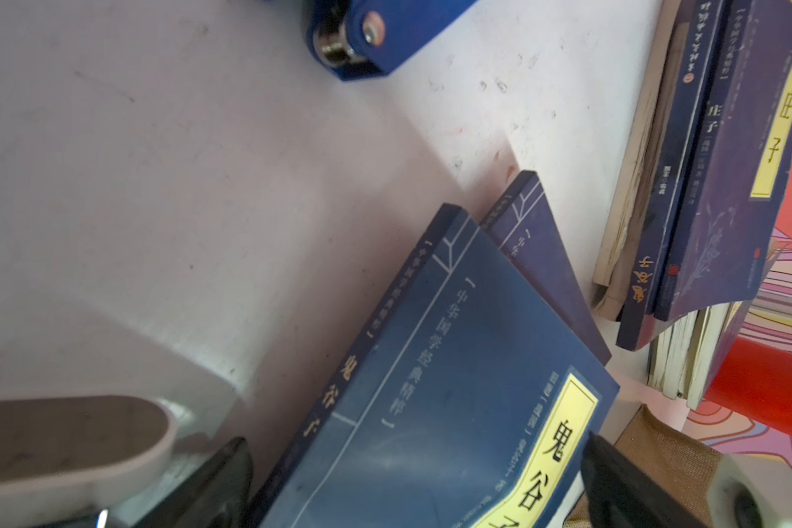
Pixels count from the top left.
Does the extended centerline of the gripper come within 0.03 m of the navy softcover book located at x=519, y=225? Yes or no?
no

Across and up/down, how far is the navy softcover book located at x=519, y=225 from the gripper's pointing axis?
right by 0.044 m / up by 0.040 m

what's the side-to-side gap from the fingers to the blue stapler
left by 0.008 m

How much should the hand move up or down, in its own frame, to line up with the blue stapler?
up by 0.101 m

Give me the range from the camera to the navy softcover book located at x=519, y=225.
approximately 0.138 m

